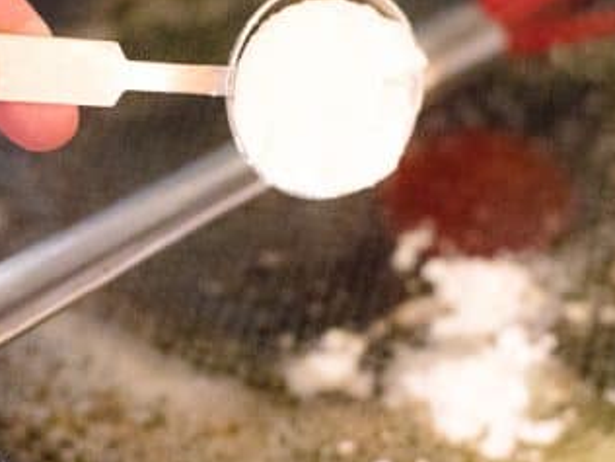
[request] Looking at this photo, what's the depth of the measuring spoon handle near (63, 69)? (in centimetres)
[reply] It's roughly 38.4 centimeters from the lens.
[request] What depth does the camera see the white flour in spoon near (327, 96) at? (in centimetres)
[reply] Around 40.2 centimeters.
[request] Distance from the white flour in spoon near (327, 96) to the measuring spoon handle near (63, 69)? (in centimetres)
[reply] About 4.9 centimeters, straight-line.
[request] Give me the depth of the spot at pixel (462, 63). (in centimetres)
[reply] Somewhere near 49.1 centimeters.
[request] Let me know the depth of the spot at pixel (287, 215). (in centimetres)
[reply] Maybe 47.8 centimeters.
[request] What is the true 3D distance from the spot at pixel (121, 135) to the spot at pixel (462, 63)? (in centimetres)
[reply] Roughly 7.8 centimeters in a straight line.
[request] Estimate the distance from the camera to the spot at pixel (121, 135). (in centimetres)
[reply] 49.7 centimeters, roughly.
[request] Tell me the distance between the camera and the spot at pixel (257, 289). (in centimetres)
[reply] 46.2 centimeters from the camera.
